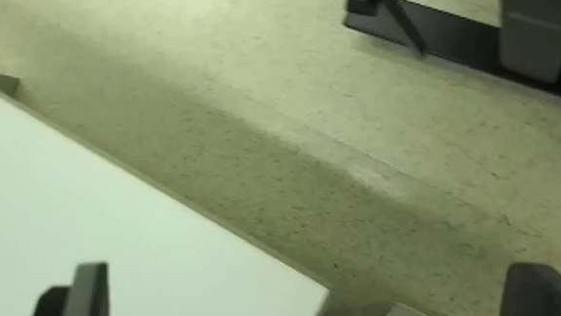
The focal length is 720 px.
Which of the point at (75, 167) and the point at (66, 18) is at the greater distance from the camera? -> point at (66, 18)
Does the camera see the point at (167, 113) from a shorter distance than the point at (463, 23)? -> no
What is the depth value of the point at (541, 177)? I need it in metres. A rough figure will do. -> 1.3
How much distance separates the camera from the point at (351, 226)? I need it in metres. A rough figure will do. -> 1.5
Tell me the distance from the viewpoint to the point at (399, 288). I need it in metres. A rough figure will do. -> 1.4
